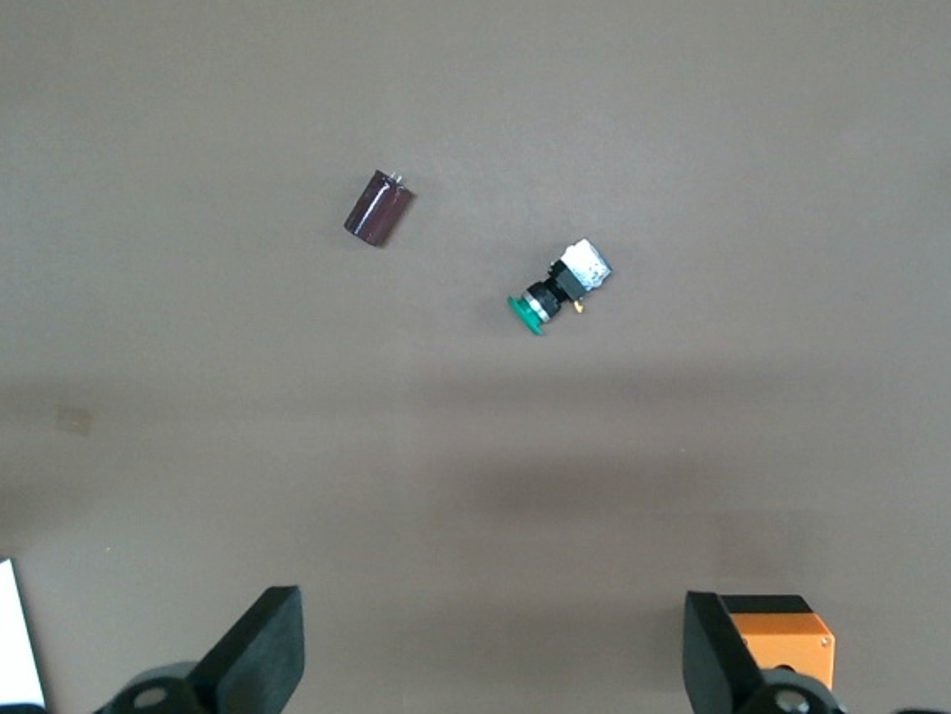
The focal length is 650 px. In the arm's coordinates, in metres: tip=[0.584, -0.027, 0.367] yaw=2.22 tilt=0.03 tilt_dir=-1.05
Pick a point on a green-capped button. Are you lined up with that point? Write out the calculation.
Green-capped button: at (555, 289)
Going straight down, the gripper lands at: (537, 391)
Gap right in the picture ~ 0.016 m
Gap up in the picture ~ 0.082 m
Picture right, in the arm's axes = (cos(yaw), sin(yaw)) = (cos(2.22), sin(2.22)) = (-0.605, 0.797)
Picture up, in the arm's axes = (-sin(yaw), cos(yaw)) = (-0.797, -0.605)
Move = gap right * picture right + gap up * picture up = 0.016 * (-0.605, 0.797) + 0.082 * (-0.797, -0.605) = (-0.075, -0.037) m
New position = tip + move = (0.584, -0.027) + (-0.075, -0.037) = (0.509, -0.064) m
Distance to move = sqrt((-0.075)**2 + (-0.037)**2) = 0.084 m
Lined up (within 0.02 m)? 0.084 >= 0.02, so no
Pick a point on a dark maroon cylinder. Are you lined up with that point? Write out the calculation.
Dark maroon cylinder: at (378, 209)
Going straight down, the gripper lands at: (537, 391)
Gap right in the picture ~ -0.116 m
Gap up in the picture ~ 0.145 m
Picture right, in the arm's axes = (cos(yaw), sin(yaw)) = (cos(2.22), sin(2.22)) = (-0.605, 0.797)
Picture up, in the arm's axes = (-sin(yaw), cos(yaw)) = (-0.797, -0.605)
Move = gap right * picture right + gap up * picture up = -0.116 * (-0.605, 0.797) + 0.145 * (-0.797, -0.605) = (-0.045, -0.180) m
New position = tip + move = (0.584, -0.027) + (-0.045, -0.180) = (0.539, -0.207) m
Distance to move = sqrt((-0.045)**2 + (-0.180)**2) = 0.186 m
Lined up (within 0.02 m)? 0.186 >= 0.02, so no
